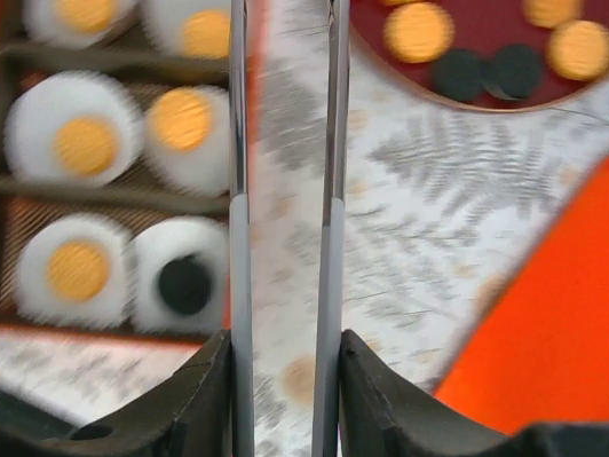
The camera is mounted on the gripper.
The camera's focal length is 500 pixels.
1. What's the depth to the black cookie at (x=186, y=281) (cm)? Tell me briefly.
About 39.3 centimeters from the camera.
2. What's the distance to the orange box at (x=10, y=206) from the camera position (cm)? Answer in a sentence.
I'd estimate 39.4 centimeters.
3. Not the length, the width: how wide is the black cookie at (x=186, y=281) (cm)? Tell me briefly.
Approximately 4.4 centimeters.
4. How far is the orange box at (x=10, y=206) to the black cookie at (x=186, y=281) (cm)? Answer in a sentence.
I get 15.3 centimeters.
